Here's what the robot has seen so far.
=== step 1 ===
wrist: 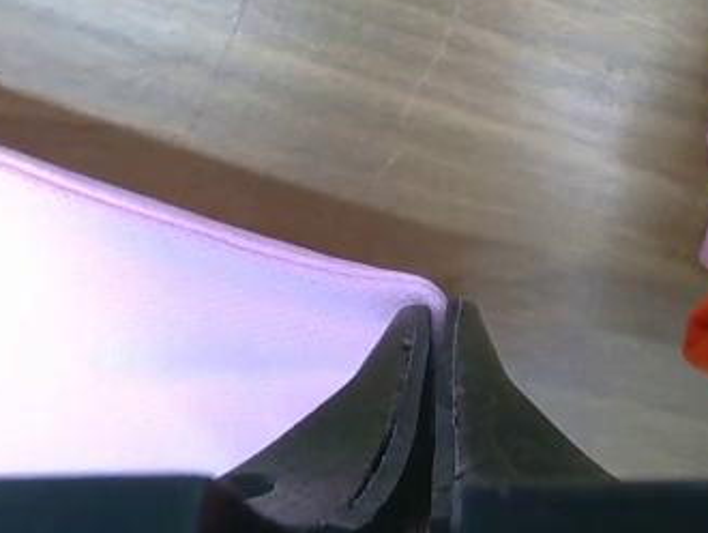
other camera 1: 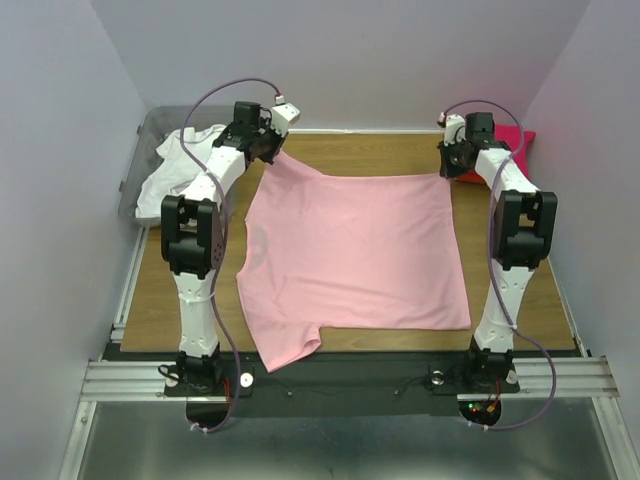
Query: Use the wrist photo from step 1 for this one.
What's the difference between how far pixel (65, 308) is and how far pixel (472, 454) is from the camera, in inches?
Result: 5.0
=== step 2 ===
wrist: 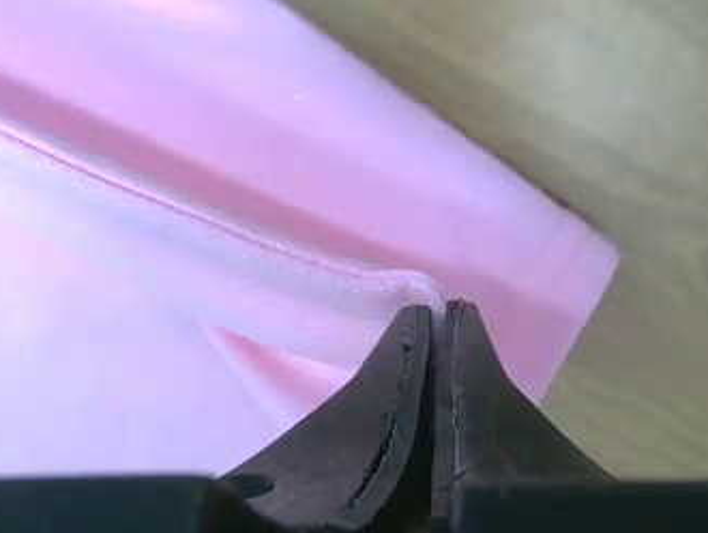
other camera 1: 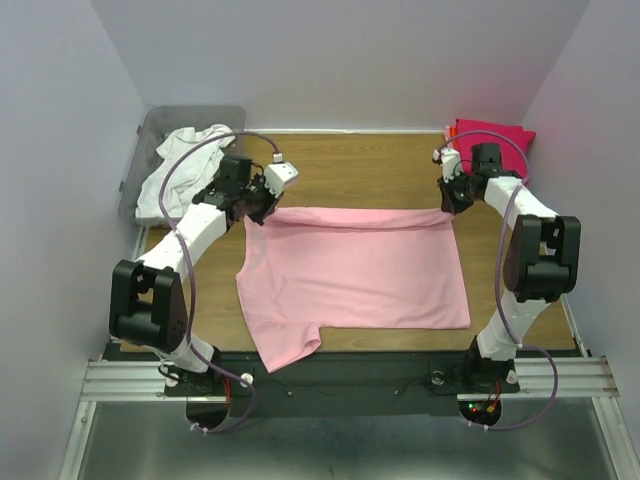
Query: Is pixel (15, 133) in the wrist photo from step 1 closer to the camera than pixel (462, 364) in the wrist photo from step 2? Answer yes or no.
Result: no
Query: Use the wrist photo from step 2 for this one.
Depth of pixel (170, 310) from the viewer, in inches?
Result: 8.7
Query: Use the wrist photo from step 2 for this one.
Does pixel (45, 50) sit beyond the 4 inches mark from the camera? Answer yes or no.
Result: yes
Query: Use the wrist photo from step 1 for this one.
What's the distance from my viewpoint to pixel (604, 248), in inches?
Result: 7.9
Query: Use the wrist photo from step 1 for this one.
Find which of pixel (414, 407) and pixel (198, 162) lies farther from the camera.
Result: pixel (198, 162)
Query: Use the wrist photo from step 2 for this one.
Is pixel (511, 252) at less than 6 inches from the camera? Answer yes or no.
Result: no
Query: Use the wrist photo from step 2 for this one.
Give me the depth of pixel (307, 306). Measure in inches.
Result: 8.2
